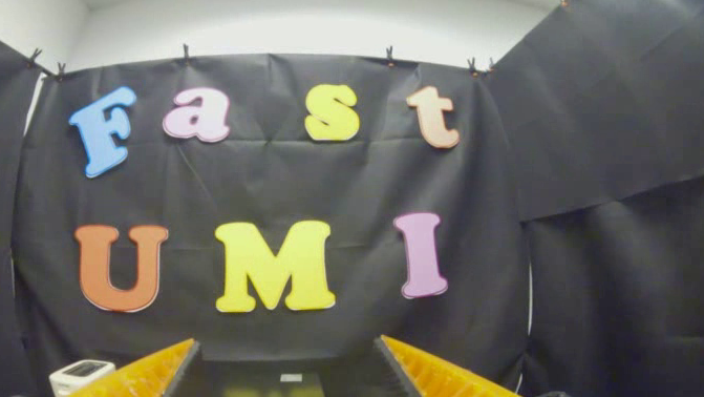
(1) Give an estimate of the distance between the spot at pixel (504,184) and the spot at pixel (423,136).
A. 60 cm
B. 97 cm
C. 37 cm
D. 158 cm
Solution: C. 37 cm
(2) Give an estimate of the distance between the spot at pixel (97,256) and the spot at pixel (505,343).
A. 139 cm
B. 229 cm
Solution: A. 139 cm
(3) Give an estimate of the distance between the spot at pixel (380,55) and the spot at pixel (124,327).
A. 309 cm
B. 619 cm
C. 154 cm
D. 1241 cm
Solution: C. 154 cm
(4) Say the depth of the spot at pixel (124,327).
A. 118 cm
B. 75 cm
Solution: B. 75 cm
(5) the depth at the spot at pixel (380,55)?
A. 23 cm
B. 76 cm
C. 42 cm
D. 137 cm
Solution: D. 137 cm
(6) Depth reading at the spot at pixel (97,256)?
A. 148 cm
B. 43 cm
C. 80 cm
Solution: C. 80 cm
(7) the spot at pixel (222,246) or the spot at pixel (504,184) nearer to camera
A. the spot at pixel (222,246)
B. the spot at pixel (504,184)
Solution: A. the spot at pixel (222,246)
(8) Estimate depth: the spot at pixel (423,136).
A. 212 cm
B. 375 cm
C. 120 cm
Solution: C. 120 cm
